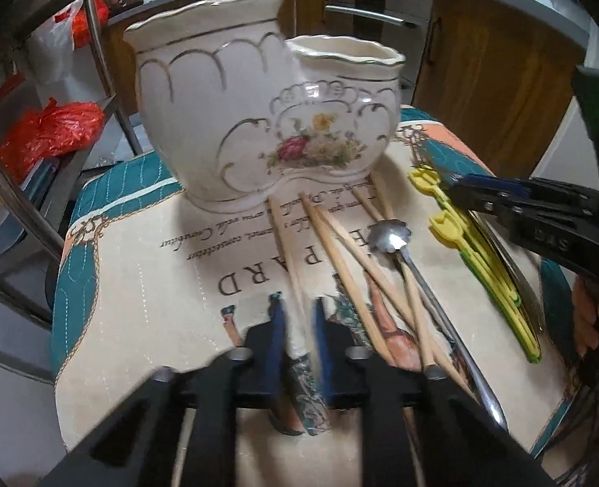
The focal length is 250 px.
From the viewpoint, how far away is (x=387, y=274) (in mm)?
140

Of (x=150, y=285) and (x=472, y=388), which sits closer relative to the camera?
(x=472, y=388)

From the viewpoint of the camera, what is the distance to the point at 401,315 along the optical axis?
4.95 inches

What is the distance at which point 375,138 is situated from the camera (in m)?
0.142

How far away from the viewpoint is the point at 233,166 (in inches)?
4.86

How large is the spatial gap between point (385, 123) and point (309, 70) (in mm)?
56

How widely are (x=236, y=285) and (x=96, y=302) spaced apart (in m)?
0.102

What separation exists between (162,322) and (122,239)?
3.00 inches

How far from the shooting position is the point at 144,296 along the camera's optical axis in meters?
0.127

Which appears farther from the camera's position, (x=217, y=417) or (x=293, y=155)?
(x=293, y=155)

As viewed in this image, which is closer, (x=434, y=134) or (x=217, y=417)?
(x=217, y=417)

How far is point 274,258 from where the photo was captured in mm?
145

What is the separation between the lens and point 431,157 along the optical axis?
207 mm

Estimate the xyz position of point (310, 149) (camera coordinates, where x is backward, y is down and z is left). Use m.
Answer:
(-0.144, -0.057, -0.007)

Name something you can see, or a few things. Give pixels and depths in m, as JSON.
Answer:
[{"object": "desk", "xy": [145, 304], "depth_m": 0.125}, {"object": "printed cloth", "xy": [137, 263], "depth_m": 0.139}]

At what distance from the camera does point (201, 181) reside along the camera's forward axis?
132 mm

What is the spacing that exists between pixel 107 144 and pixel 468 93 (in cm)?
159.6

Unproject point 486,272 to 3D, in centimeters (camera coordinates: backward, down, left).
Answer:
(-13.4, 1.9, -12.7)
